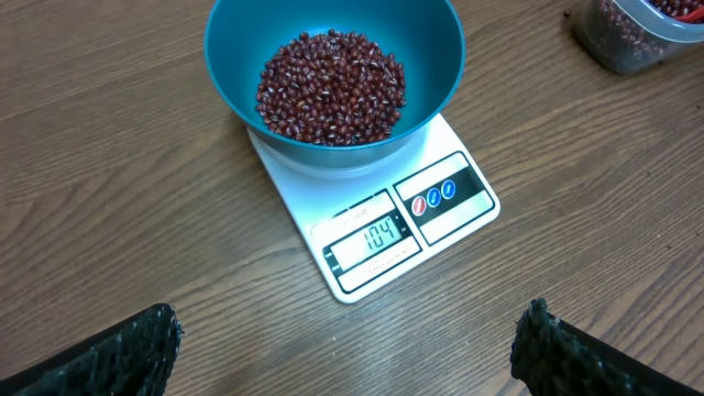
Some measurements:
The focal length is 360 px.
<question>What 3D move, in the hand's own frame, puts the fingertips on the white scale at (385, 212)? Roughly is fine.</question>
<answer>2 cm right; 6 cm down; 17 cm forward</answer>
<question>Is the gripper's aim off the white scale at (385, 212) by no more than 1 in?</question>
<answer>No</answer>
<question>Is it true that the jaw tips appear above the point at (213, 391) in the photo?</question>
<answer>Yes</answer>
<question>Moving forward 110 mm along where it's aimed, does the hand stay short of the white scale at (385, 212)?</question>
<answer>Yes</answer>
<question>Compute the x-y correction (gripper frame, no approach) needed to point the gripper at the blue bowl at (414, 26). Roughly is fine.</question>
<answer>5 cm right; 7 cm up</answer>
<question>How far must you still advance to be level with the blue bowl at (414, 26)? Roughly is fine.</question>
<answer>24 cm</answer>
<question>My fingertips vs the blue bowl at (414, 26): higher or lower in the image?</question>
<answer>Lower</answer>
